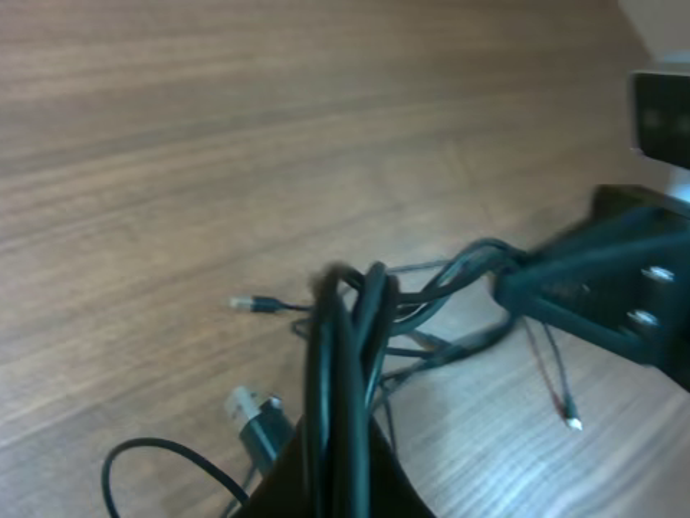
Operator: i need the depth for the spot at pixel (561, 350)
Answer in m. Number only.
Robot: 0.432
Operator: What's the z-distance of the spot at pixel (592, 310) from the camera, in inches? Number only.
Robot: 8.0
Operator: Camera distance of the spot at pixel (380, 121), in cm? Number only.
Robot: 43.5
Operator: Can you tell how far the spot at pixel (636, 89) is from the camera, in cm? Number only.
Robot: 20.7
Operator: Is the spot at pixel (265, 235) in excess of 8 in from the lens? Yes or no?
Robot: Yes.
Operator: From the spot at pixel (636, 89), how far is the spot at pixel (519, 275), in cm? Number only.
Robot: 10.1
